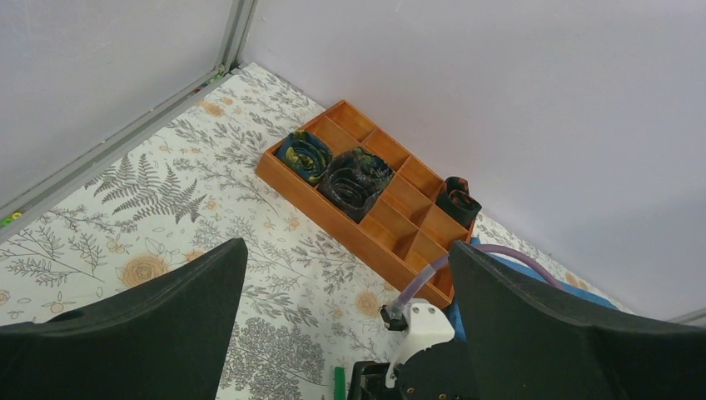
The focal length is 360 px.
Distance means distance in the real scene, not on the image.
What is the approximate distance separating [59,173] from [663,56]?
2.756 ft

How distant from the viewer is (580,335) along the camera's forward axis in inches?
2.60

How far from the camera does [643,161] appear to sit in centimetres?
64.4

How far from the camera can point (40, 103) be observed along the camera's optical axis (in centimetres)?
35.7

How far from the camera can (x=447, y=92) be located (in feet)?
2.143

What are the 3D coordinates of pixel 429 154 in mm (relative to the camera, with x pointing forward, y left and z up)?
(746, -155, 102)

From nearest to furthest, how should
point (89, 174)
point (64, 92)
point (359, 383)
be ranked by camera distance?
point (359, 383) → point (64, 92) → point (89, 174)

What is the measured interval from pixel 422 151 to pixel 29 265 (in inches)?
24.79

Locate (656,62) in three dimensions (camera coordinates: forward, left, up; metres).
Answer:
(0.544, -0.463, 0.217)

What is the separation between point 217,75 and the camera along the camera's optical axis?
2.142ft

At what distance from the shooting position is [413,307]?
32.4 cm

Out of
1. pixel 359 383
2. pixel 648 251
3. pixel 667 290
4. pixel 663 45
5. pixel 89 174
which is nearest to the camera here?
pixel 359 383

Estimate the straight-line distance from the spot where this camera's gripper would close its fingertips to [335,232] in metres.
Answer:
0.388

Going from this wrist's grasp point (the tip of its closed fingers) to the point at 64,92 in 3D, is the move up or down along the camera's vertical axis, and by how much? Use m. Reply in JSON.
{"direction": "up", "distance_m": 0.138}

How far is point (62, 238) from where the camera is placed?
36.3 centimetres

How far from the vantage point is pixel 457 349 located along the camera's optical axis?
0.230 meters

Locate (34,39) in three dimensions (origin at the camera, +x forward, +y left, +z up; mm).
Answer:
(312, 282, 144)

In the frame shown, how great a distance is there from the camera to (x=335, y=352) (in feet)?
1.427

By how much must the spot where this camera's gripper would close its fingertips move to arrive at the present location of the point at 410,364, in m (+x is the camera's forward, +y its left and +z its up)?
(0.084, -0.038, -0.087)

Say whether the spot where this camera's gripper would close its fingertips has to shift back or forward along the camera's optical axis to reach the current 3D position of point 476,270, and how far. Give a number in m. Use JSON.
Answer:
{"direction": "back", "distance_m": 0.029}

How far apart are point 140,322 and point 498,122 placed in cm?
69.1

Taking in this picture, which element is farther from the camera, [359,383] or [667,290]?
[667,290]

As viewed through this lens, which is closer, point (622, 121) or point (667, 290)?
point (622, 121)

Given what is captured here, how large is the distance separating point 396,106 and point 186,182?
0.409 m

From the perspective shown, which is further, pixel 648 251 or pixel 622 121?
pixel 648 251

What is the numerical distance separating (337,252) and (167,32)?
0.386m

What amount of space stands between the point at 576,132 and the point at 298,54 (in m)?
0.534
